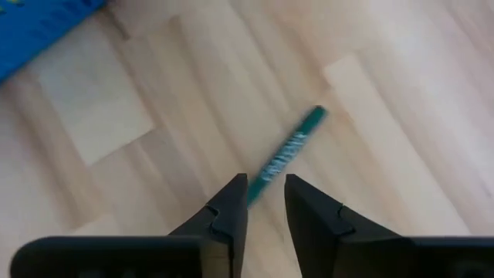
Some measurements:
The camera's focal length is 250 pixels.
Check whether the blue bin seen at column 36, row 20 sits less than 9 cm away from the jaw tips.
no
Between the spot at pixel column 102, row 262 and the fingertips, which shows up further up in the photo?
the fingertips
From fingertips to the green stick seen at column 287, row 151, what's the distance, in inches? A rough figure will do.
1 in
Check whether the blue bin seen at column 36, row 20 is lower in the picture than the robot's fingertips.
no
